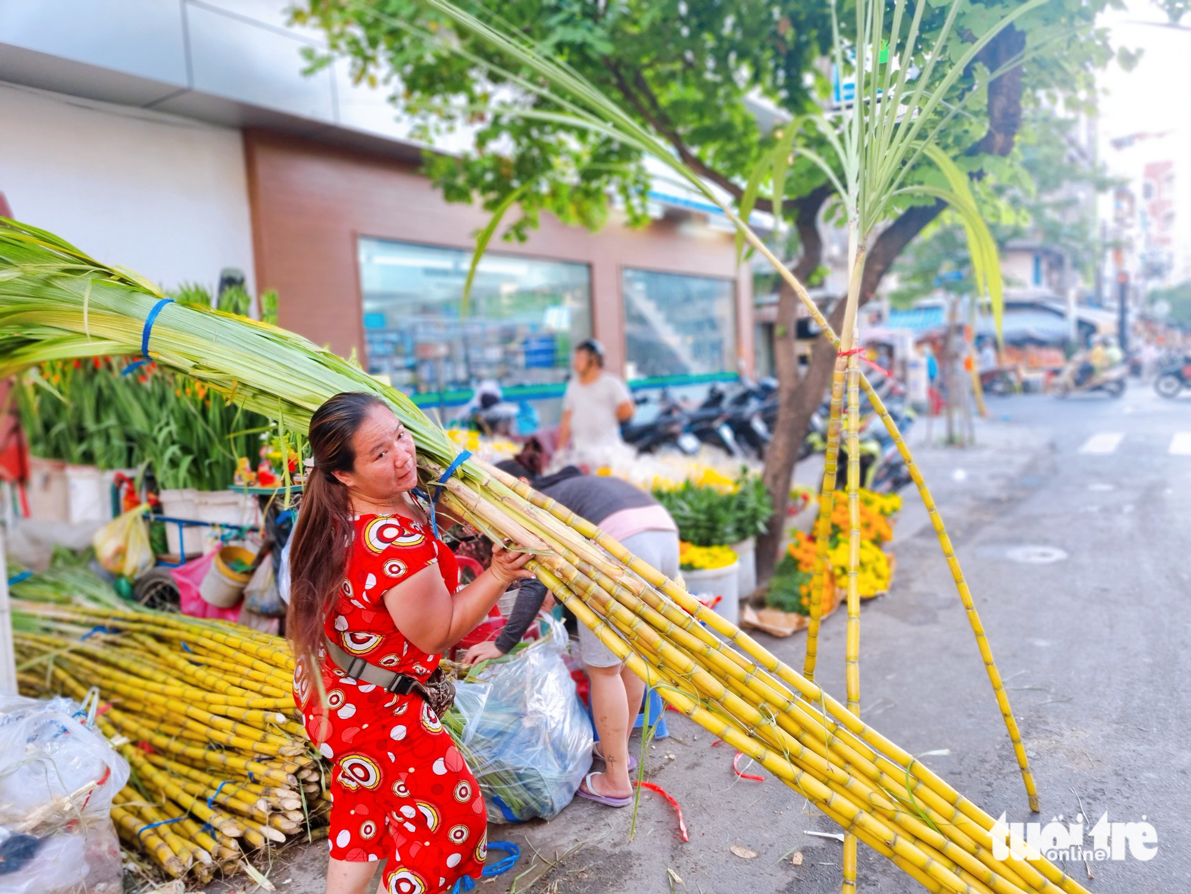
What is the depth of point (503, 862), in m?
2.471
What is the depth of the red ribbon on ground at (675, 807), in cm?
279.9
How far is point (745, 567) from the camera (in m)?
4.832
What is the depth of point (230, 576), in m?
3.590
